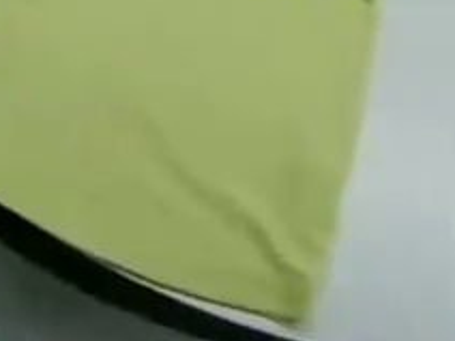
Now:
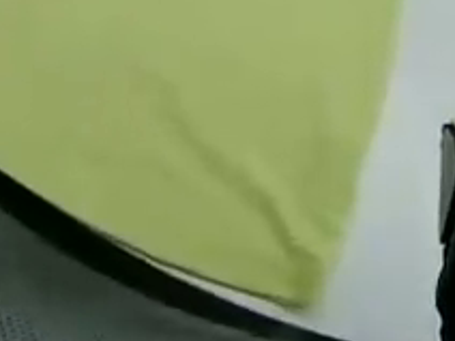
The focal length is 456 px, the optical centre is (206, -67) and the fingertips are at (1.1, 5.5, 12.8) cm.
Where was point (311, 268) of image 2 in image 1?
[300, 285]
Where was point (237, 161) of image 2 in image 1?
[221, 189]
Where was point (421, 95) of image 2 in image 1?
[397, 123]
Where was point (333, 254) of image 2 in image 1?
[321, 272]
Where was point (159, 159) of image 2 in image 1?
[146, 187]
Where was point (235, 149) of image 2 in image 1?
[219, 176]
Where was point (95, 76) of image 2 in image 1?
[80, 110]
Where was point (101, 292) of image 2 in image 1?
[94, 313]
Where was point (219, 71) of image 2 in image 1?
[201, 105]
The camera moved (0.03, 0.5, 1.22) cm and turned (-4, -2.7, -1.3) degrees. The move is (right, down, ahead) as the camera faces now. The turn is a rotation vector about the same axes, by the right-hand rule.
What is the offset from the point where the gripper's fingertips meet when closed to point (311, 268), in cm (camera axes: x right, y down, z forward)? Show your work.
Same point in image 1: (300, 285)
Lens distortion: too large to triangulate
Estimated depth ≈ 16.1 cm
Right of the camera ≈ 4.8 cm
Down from the camera ≈ 15.2 cm
Offset = (right, down, depth) - fingertips = (4.8, 15.2, 16.1) - (1.1, 5.5, 12.8) = (3.7, 9.7, 3.3) cm
Between the fingers? no
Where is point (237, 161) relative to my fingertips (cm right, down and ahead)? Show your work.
Same point in image 1: (221, 189)
Lens distortion: too large to triangulate
Estimated depth ≈ 20.3 cm
Right of the camera ≈ 1.5 cm
Down from the camera ≈ 11.2 cm
Offset = (right, down, depth) - fingertips = (1.5, 11.2, 20.3) - (1.1, 5.5, 12.8) = (0.4, 5.7, 7.5) cm
Between the fingers? no
